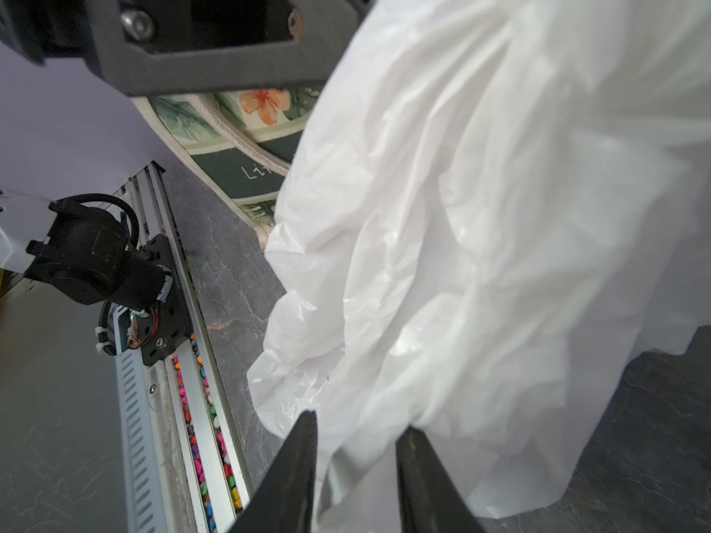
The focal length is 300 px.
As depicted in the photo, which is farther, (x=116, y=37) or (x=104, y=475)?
(x=104, y=475)

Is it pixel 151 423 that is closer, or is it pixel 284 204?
pixel 284 204

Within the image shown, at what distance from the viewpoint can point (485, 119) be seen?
0.056 meters

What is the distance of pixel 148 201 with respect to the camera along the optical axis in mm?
558

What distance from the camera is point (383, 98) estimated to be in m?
0.061

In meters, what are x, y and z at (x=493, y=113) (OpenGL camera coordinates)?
(0.026, 0.027, -0.055)

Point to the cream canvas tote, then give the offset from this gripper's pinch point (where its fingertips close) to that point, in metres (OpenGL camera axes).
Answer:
(237, 166), offset (-0.109, 0.135, -0.179)

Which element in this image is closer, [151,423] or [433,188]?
[433,188]

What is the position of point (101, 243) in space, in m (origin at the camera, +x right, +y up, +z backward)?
(-0.275, 0.024, -0.323)

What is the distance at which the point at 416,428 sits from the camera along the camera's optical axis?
0.270 ft

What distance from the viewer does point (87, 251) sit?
310mm

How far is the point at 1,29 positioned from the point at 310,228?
4.09 inches

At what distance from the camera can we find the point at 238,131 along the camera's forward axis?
23.7cm

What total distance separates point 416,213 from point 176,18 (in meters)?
0.090

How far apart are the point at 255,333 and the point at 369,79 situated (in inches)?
13.18

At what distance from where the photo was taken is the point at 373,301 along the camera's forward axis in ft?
0.281

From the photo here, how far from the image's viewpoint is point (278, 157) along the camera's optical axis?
0.829ft

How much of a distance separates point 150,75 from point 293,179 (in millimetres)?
51
